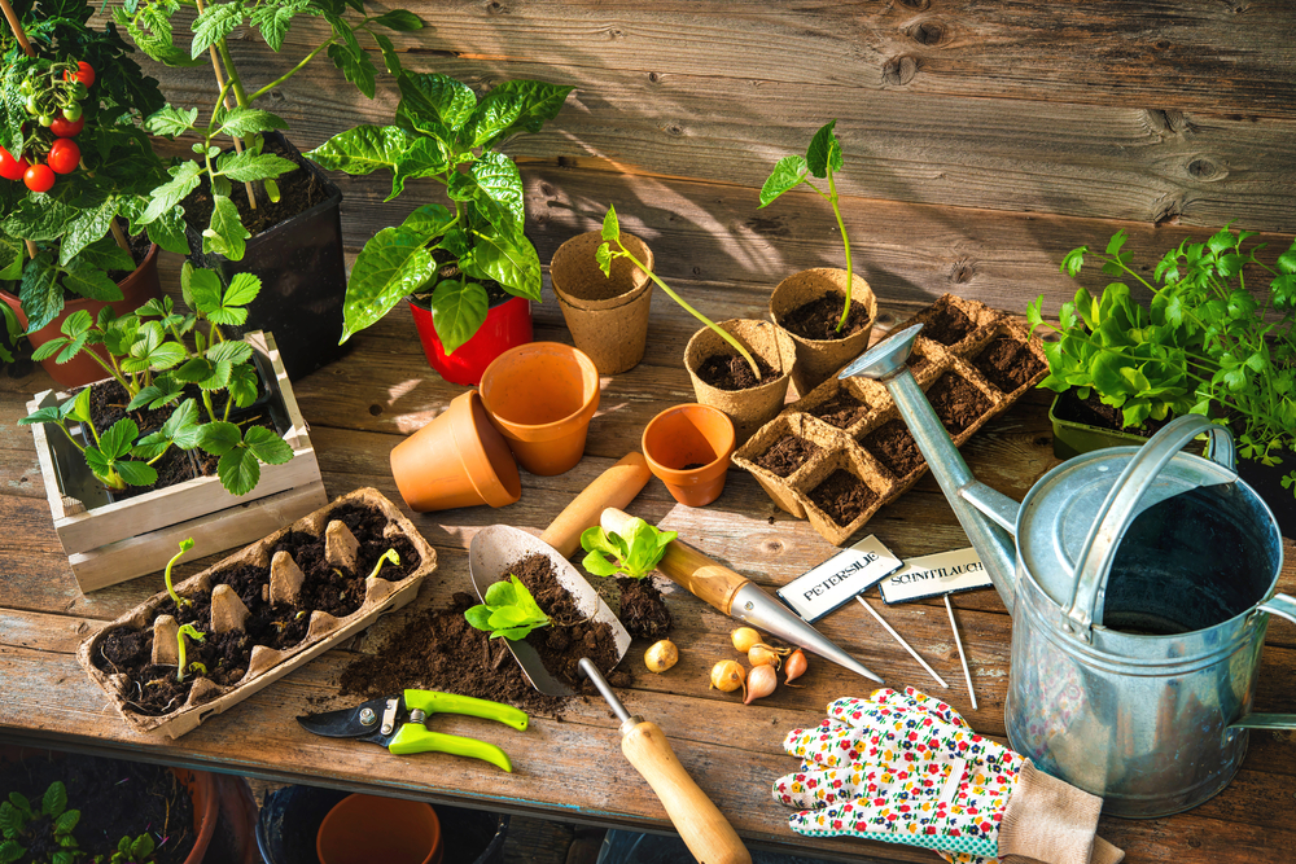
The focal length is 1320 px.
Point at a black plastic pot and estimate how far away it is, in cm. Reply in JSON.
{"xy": [293, 277], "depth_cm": 103.7}
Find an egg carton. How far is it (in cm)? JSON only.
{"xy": [276, 592], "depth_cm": 91.1}
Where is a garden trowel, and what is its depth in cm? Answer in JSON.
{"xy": [559, 548], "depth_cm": 95.2}
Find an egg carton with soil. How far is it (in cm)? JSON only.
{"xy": [259, 613], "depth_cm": 91.0}
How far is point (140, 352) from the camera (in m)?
0.930
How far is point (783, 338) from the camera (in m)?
1.005
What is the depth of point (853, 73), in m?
1.014
